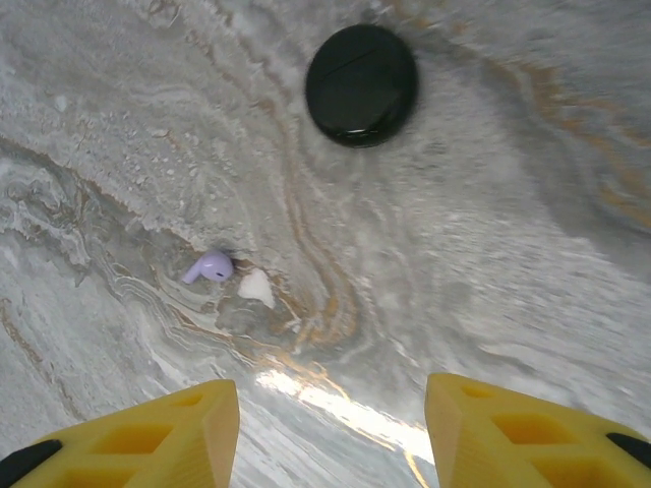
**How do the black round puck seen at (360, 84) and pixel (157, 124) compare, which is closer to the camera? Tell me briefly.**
Closer: the black round puck seen at (360, 84)

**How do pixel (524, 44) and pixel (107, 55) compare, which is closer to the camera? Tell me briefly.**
Closer: pixel (524, 44)

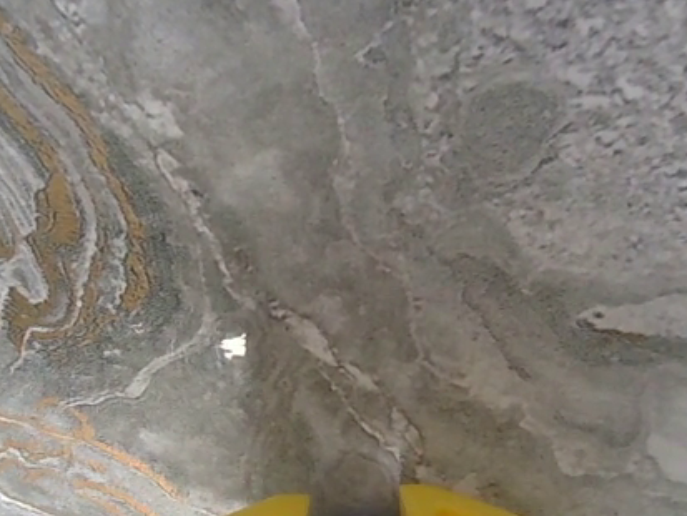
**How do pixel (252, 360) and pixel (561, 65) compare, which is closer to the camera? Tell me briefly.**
Closer: pixel (561, 65)

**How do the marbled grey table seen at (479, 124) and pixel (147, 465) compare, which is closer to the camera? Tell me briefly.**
Closer: the marbled grey table seen at (479, 124)

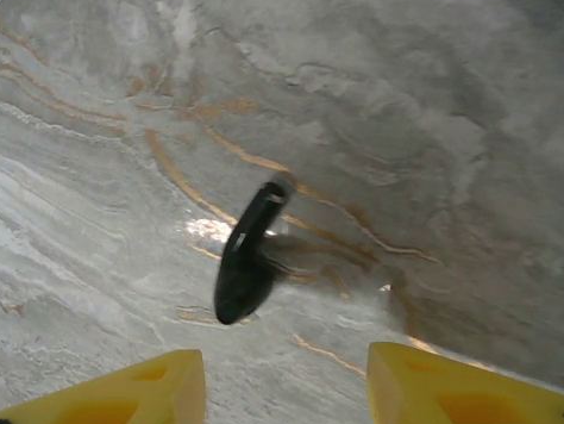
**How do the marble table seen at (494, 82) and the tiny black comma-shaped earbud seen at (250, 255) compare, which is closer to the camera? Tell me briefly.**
Closer: the marble table

